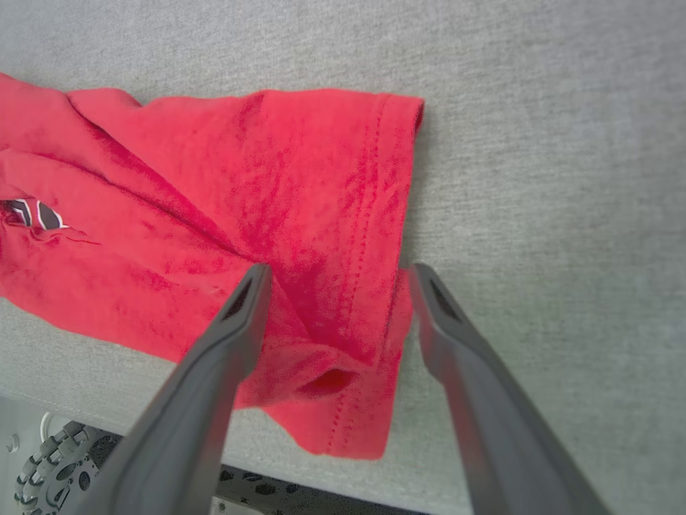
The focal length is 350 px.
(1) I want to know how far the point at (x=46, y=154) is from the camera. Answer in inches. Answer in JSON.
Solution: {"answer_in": 7.4}
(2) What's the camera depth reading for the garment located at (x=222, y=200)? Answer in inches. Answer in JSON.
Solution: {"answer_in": 5.6}
